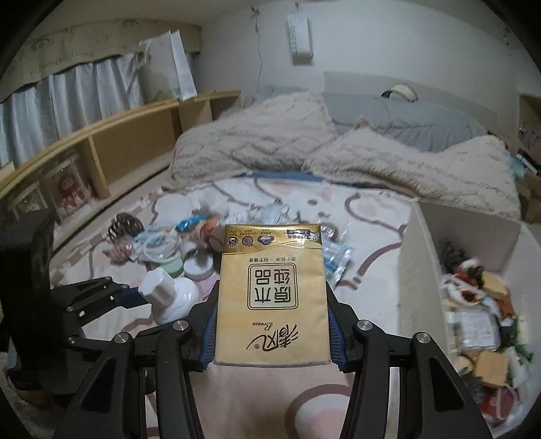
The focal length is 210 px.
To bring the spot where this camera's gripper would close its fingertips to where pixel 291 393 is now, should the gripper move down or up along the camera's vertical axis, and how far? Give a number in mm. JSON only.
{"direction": "down", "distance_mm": 130}

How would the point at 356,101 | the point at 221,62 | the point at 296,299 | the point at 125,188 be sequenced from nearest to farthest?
the point at 296,299 < the point at 125,188 < the point at 356,101 < the point at 221,62

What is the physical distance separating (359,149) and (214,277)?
1.754 ft

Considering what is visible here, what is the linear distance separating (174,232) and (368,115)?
2.743 ft

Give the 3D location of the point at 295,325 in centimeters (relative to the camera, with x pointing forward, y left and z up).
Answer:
(8.5, -1.0, -4.0)

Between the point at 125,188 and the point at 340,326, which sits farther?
the point at 125,188

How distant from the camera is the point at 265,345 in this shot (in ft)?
0.27

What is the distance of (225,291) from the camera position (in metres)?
0.10

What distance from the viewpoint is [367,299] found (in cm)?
25.6

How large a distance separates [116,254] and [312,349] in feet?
1.37

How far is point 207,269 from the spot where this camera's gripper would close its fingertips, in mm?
215

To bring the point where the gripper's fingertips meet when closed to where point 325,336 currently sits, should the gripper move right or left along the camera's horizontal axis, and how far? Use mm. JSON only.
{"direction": "right", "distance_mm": 22}

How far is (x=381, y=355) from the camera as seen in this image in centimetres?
5.7

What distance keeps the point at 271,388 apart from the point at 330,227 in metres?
0.27

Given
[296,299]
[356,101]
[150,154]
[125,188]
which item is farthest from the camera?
[150,154]

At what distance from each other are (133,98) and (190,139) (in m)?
0.57

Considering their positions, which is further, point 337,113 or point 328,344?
point 337,113

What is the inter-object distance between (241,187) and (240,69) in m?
1.06

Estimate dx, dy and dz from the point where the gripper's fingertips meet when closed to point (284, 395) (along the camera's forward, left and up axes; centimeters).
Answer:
(4.0, -1.2, -13.2)

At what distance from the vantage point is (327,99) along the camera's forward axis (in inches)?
29.61

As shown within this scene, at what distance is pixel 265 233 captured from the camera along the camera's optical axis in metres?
0.11

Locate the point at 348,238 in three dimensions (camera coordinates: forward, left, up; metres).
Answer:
(0.362, -0.138, -0.010)

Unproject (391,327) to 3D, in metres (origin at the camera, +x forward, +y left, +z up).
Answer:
(0.214, -0.150, -0.118)

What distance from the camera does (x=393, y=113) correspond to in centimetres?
66.0

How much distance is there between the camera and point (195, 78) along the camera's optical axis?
3.848ft

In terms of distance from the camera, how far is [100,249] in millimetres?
364

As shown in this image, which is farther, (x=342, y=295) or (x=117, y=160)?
(x=117, y=160)
